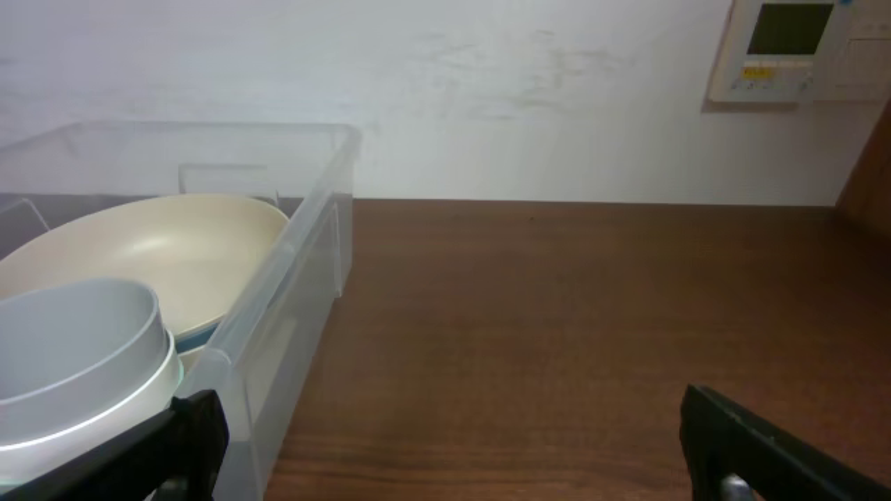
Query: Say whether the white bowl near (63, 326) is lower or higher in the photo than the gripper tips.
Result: higher
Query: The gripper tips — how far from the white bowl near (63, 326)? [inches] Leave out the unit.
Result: 8.1
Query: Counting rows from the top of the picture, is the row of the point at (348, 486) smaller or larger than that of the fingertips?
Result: larger
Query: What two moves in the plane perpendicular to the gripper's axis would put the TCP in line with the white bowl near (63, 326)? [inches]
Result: left by 6.9, down by 1.9
